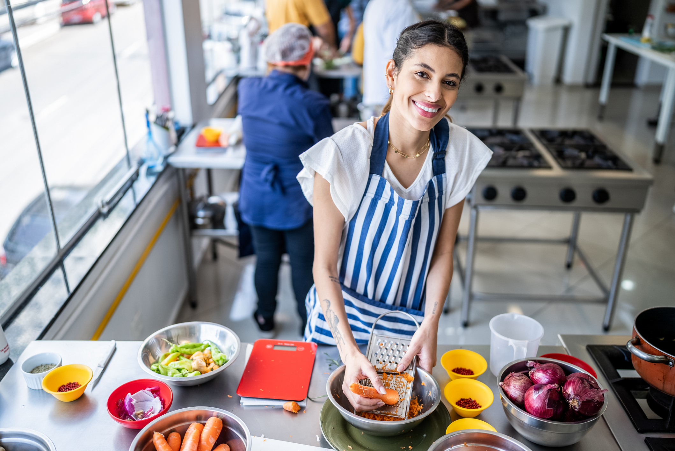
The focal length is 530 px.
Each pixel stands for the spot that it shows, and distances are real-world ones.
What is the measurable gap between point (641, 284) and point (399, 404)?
2.87m

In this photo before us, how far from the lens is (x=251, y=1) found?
6.57 m

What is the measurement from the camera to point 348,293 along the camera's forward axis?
156 cm

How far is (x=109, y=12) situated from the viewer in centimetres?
245

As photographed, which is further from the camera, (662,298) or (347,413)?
(662,298)

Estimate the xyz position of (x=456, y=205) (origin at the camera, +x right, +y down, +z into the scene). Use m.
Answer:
(0.34, -0.06, 1.51)

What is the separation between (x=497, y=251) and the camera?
3854 millimetres

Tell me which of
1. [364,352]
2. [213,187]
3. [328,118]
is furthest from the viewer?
[213,187]

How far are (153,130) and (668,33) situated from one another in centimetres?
580

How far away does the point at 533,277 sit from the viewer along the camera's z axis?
3541 mm

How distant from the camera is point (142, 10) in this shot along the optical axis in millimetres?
2984

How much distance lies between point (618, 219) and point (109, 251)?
3.82 metres

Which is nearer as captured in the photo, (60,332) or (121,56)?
(60,332)

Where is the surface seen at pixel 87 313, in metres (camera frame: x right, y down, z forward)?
(-0.91, 0.32, 1.95)

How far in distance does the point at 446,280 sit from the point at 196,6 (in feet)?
8.64

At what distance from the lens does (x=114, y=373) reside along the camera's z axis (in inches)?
53.1

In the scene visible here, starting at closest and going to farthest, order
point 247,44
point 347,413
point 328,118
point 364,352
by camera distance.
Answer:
point 347,413 → point 364,352 → point 328,118 → point 247,44

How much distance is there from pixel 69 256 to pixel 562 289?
9.31ft

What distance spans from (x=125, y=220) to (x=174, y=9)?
1388 millimetres

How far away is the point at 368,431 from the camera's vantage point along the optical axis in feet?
3.81

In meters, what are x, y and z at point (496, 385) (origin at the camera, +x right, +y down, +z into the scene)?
(0.40, 0.40, 1.35)

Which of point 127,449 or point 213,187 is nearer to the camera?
point 127,449

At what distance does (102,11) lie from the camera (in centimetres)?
246
